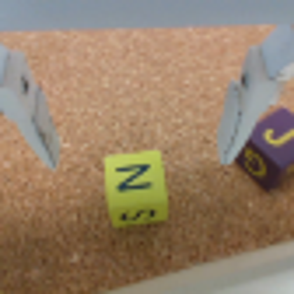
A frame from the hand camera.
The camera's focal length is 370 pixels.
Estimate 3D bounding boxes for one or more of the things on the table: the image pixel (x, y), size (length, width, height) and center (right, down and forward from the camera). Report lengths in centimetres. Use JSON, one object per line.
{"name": "yellow letter cube", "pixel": [134, 183], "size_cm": [3.6, 3.5, 3.5], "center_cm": [-0.7, 2.8, 23.1]}

